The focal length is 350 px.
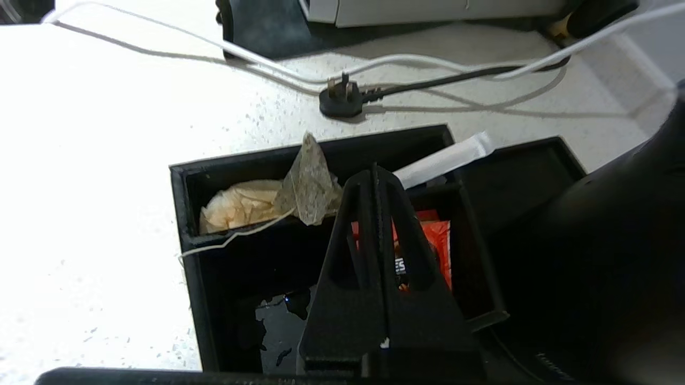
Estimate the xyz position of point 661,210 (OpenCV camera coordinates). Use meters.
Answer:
(0.138, 0.008, 0.150)

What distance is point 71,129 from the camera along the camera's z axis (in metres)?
0.26

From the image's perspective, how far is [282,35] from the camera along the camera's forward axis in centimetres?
33.5

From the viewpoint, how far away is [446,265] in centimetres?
22.0

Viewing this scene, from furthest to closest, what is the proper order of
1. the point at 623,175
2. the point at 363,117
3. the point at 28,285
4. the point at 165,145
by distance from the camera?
the point at 363,117
the point at 165,145
the point at 28,285
the point at 623,175

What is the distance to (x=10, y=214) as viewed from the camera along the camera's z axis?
226 mm

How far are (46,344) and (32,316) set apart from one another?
0.065ft

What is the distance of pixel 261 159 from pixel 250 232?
40 mm

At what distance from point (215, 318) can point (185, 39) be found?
0.28 m

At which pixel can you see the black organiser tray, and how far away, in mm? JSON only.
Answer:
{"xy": [185, 181], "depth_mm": 166}

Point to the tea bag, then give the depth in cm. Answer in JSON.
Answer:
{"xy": [310, 185], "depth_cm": 16.1}

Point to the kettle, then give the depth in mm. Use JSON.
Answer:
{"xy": [615, 257], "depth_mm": 171}

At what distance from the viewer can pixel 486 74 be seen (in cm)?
33.3

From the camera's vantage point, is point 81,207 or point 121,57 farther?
point 121,57

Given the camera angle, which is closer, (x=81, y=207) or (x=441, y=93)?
(x=81, y=207)

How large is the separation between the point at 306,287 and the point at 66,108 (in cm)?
23.9

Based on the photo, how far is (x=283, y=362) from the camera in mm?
212

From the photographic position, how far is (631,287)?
16.6 centimetres

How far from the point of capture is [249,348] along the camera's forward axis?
8.30 inches

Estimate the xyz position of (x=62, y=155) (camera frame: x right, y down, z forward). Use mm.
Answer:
(-209, -28, 252)
